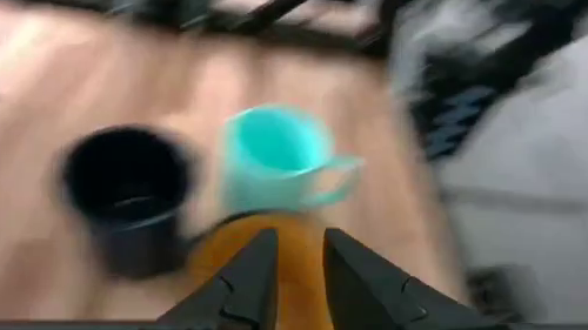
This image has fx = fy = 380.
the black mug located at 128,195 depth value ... 359 mm.
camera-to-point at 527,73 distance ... 686 mm.
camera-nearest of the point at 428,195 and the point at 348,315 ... The point at 348,315.
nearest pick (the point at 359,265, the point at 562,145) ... The point at 359,265.
